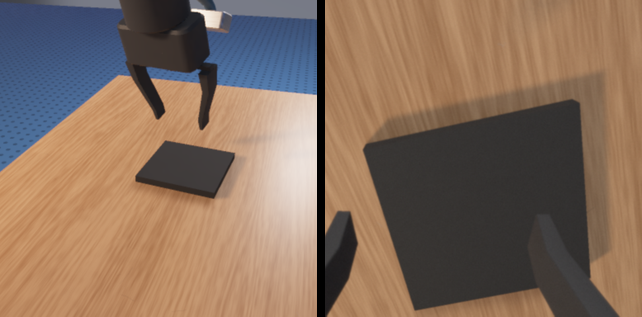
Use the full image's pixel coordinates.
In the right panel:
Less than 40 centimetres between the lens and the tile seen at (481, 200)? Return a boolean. true
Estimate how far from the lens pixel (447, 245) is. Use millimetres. 179 millimetres
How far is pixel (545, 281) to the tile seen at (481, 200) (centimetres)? 6.7 centimetres
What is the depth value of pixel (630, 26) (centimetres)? 16.0 centimetres
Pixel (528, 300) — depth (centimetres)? 21.3 centimetres
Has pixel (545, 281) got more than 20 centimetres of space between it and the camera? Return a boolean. false
